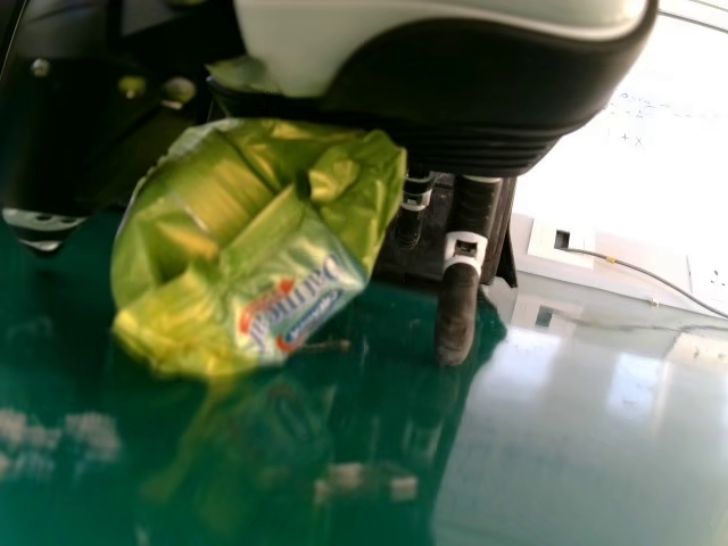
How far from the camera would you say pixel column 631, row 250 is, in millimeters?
625 mm
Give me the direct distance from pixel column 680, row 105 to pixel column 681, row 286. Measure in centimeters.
33.2 cm
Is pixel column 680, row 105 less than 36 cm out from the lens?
no
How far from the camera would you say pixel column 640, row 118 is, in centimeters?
66.1 cm
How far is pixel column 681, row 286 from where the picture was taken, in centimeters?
58.1 cm
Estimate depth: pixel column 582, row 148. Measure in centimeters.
69.3 cm
